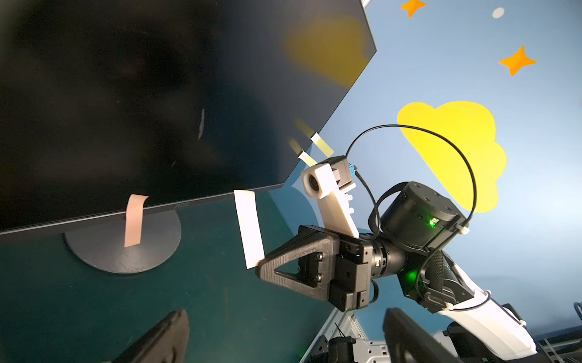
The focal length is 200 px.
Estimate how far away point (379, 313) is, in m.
0.738
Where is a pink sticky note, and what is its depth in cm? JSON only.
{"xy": [134, 212], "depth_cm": 25.5}
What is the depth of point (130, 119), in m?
0.181
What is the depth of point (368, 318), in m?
0.760
